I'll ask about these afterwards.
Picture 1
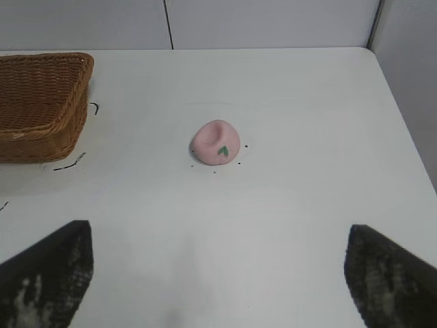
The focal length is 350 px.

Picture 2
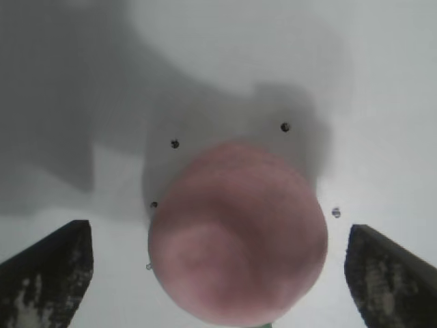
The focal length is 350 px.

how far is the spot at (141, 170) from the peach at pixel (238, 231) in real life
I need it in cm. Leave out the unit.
5.8
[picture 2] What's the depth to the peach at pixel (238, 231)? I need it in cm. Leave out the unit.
11.5
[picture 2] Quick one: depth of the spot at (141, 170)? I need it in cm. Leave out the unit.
15.2
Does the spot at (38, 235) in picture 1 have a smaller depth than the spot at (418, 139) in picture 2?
No
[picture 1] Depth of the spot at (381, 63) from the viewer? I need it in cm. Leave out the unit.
66.0
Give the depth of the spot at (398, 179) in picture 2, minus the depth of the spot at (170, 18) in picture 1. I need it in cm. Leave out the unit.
-50.7
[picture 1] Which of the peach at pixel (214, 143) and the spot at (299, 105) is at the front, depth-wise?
peach at pixel (214, 143)
